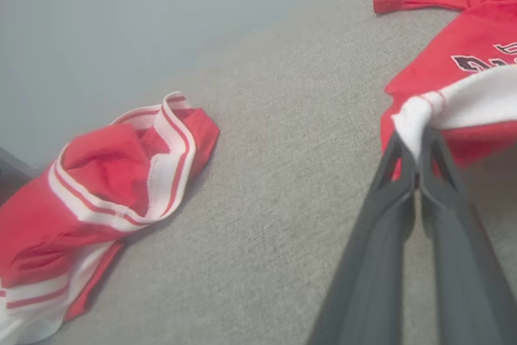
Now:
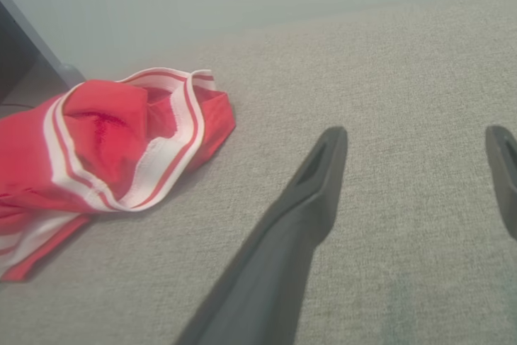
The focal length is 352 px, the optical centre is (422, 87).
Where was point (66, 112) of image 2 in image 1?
[66, 167]
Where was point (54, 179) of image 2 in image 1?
[80, 218]
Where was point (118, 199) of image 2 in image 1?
[143, 215]
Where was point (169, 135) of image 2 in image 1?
[165, 152]
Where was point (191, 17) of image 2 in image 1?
[139, 74]
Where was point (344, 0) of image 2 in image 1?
[281, 8]
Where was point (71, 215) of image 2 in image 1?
[106, 244]
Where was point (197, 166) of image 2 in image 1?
[200, 170]
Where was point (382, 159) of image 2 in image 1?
[351, 105]
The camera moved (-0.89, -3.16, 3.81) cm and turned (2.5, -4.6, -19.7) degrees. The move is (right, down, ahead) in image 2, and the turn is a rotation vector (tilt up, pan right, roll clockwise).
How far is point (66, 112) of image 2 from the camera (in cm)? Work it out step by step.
In image 1: (66, 167)
Lens distortion: too large to triangulate
Depth ≈ 20.7 cm
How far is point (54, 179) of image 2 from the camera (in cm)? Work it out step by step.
In image 1: (80, 218)
Lens distortion: too large to triangulate
Depth ≈ 17.4 cm
